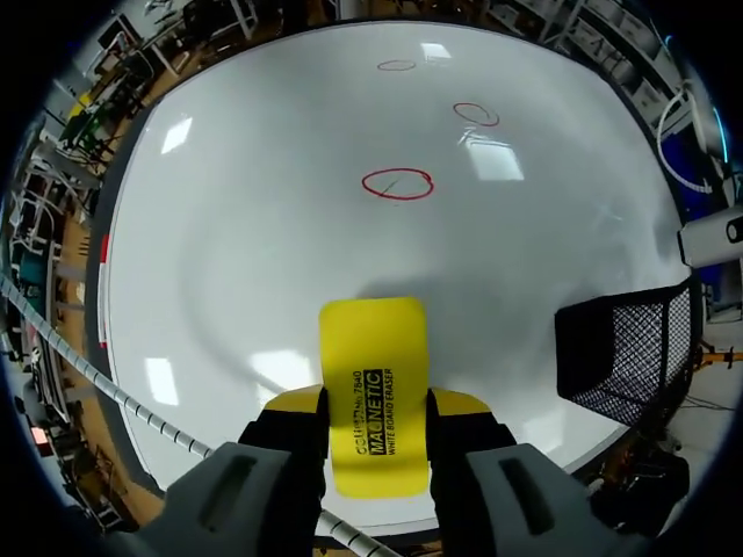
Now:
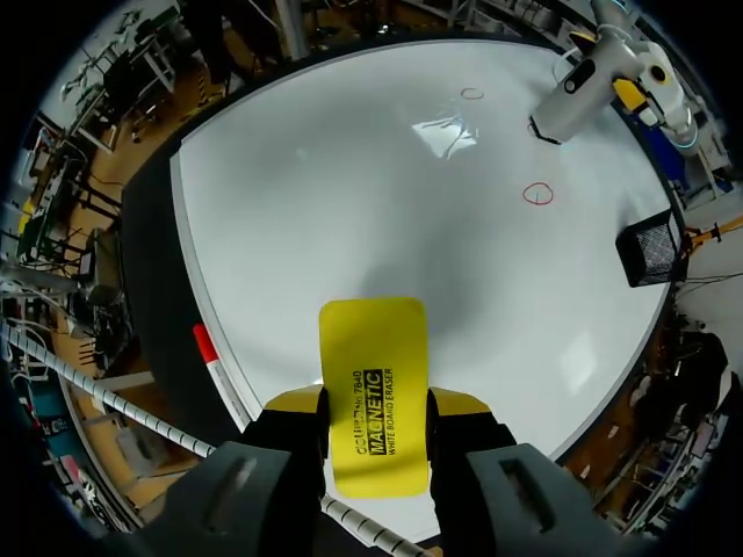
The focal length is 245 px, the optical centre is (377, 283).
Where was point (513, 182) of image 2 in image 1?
[358, 162]
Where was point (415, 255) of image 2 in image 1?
[200, 223]
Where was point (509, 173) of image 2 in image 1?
[360, 150]
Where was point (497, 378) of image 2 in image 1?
[221, 386]
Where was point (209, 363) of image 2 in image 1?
[101, 264]
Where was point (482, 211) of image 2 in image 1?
[282, 191]
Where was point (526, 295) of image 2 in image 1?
[284, 312]
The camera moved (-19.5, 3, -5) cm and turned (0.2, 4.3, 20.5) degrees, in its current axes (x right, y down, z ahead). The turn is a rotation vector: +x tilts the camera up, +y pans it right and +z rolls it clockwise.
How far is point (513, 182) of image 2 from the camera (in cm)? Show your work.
In image 1: (358, 162)
Lens distortion: too large to triangulate
Depth ≈ 20.8 cm
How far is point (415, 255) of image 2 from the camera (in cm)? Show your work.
In image 1: (200, 223)
Lens distortion: too large to triangulate
Depth ≈ 19.6 cm
